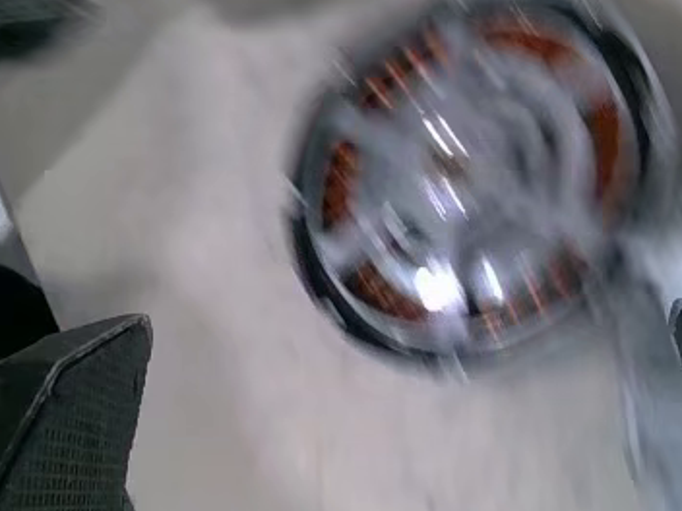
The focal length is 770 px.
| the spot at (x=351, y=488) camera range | 20.9 centimeters. |
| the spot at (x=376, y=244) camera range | 19.9 centimeters. |
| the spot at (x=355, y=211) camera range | 20.4 centimeters. |
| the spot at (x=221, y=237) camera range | 25.4 centimeters. |
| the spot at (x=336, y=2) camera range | 24.7 centimeters. |
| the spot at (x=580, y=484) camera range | 17.5 centimeters. |
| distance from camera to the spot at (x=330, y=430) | 21.6 centimeters. |
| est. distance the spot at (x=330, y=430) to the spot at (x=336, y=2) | 13.5 centimeters. |
